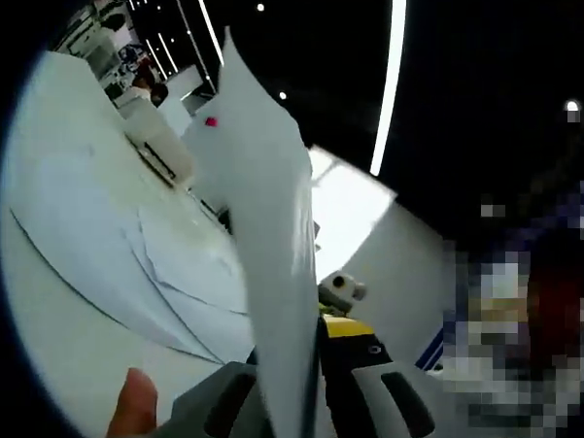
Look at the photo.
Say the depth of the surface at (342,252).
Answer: 263.2 cm.
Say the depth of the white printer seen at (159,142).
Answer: 63.0 cm.
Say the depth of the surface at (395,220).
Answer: 275.4 cm.
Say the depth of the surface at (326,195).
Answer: 313.1 cm.
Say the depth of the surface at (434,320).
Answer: 192.2 cm.
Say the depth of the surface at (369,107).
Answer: 233.7 cm.
